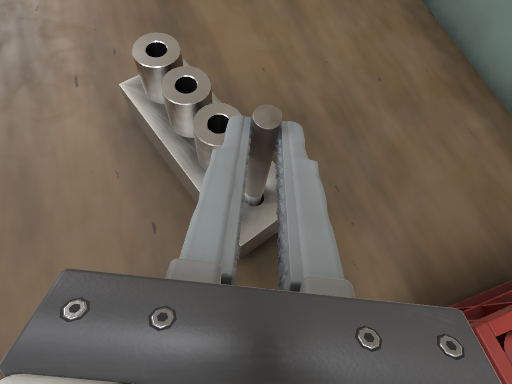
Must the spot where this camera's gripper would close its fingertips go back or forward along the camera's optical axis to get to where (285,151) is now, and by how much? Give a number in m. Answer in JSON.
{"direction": "back", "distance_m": 0.031}

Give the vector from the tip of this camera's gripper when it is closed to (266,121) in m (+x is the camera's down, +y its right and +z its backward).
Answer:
(-0.002, 0.001, 0.018)

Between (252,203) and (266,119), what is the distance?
93 millimetres

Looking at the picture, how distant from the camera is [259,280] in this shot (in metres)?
0.26

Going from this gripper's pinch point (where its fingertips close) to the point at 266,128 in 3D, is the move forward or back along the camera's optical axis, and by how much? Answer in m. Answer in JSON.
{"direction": "back", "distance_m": 0.020}

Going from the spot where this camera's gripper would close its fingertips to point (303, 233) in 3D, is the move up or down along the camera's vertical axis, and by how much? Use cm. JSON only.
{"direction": "down", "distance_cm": 4.2}

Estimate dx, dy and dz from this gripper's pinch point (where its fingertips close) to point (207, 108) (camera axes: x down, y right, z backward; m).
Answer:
(-0.026, -0.036, -0.049)

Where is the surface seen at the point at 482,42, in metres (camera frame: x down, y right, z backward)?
(-0.166, 0.251, -0.358)

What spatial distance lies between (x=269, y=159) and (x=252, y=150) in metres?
0.01

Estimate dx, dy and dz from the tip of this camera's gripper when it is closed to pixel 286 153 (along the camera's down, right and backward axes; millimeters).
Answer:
(14, 8, 32)

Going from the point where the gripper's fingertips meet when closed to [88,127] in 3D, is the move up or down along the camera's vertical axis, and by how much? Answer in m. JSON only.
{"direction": "up", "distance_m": 0.030}

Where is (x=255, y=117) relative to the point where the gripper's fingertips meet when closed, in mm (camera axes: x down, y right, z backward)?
(-4, -4, 18)

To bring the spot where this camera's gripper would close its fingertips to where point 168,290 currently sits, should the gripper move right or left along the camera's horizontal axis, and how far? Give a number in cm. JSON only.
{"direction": "left", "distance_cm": 2.1}

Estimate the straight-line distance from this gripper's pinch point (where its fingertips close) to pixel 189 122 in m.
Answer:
0.09

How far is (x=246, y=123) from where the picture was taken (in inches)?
6.01

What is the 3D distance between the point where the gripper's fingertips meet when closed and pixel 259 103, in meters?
0.17

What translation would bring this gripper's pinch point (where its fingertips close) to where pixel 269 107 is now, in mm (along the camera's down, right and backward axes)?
(-10, 2, 15)

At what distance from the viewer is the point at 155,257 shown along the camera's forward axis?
256 millimetres

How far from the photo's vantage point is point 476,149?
0.32 m
